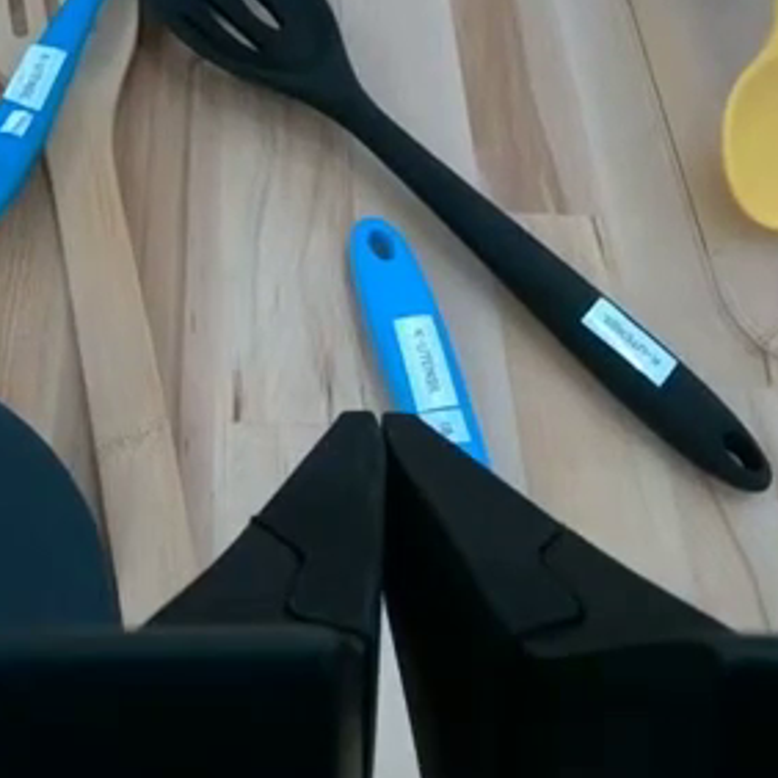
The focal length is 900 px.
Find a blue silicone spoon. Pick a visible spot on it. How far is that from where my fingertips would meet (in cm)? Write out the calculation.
Where the fingertips would meet: pixel (383, 450), depth: about 10.9 cm
Blue silicone spoon: pixel (415, 371), depth: about 25.2 cm
Ahead = object depth - fingertip depth = 25.2 - 10.9 = 14.3 cm
Right of the fingertips: about 2.3 cm
Down from the fingertips: about 0.2 cm
Distance = sqrt(ahead^2 + right^2 + down^2) = sqrt(14.3^2 + 2.3^2 + 0.2^2) = 14.5 cm
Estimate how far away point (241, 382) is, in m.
0.258
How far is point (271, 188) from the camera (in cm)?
29.4
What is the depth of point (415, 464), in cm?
8.6
